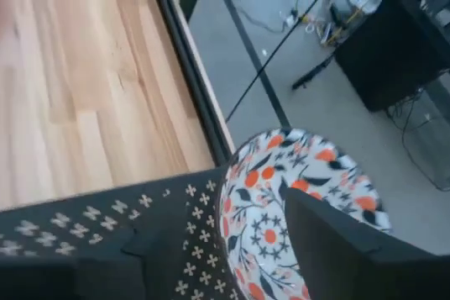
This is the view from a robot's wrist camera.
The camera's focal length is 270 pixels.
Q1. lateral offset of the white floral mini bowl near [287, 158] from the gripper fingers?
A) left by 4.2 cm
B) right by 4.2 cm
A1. B)

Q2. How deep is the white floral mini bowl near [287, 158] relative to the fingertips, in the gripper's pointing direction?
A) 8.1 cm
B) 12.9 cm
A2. A)

